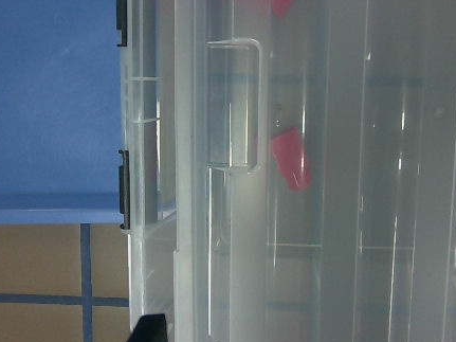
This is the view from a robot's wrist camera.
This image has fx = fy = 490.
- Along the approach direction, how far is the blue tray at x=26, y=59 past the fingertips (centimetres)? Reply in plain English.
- The along-axis distance from the fingertips to the blue tray at x=26, y=59 works out to 32.6 cm.
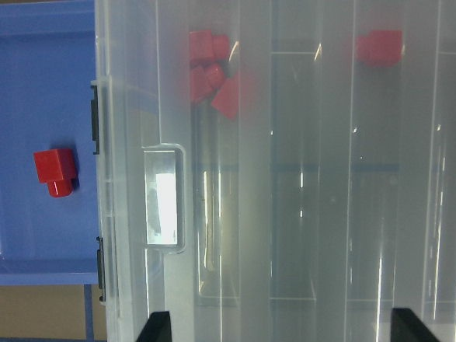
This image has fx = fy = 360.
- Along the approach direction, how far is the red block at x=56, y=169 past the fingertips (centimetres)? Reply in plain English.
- The along-axis distance from the fingertips to the red block at x=56, y=169 works out to 26.7 cm.
